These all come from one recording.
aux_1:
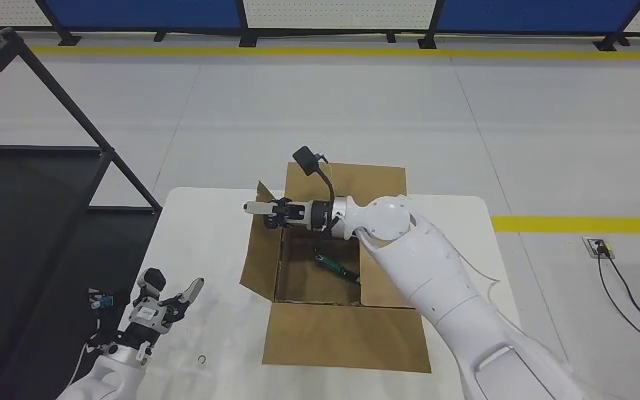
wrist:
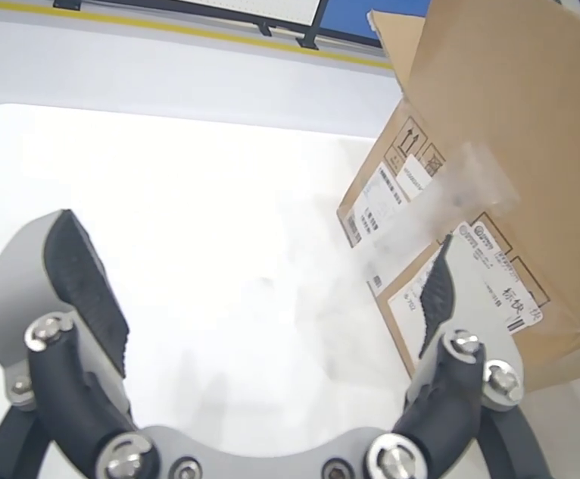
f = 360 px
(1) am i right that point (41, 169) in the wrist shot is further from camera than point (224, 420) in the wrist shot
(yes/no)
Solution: Yes.
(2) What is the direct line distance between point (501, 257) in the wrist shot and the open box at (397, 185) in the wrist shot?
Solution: They're about 120 mm apart.
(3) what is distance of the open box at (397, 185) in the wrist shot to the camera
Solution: Estimated at 349 mm.
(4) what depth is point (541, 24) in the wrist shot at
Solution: Maybe 188 mm.
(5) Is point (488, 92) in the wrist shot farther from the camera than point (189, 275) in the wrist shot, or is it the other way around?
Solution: I'd go with point (189, 275) in the wrist shot.
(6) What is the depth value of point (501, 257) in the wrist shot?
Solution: Somewhere near 257 mm.
